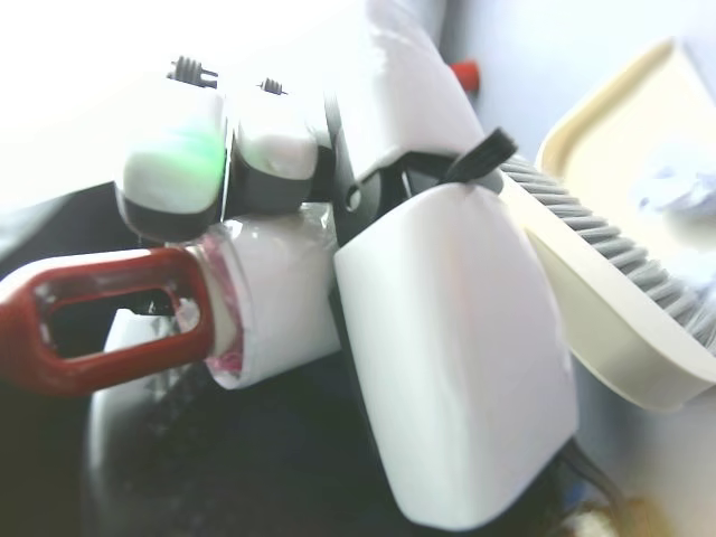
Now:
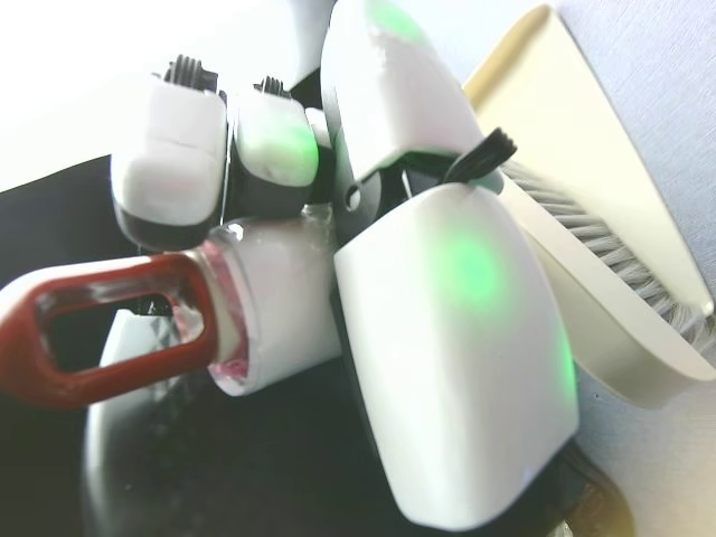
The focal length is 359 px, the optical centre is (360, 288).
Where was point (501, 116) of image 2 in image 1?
[601, 153]
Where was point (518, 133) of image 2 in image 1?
[617, 171]
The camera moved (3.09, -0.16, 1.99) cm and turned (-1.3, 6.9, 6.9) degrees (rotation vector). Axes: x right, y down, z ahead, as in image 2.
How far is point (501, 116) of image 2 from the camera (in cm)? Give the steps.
In image 1: (601, 153)
Lens distortion: too large to triangulate
Depth ~ 24.6 cm
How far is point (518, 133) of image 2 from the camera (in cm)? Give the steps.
In image 1: (617, 171)
Lens distortion: too large to triangulate
Depth ~ 23.8 cm
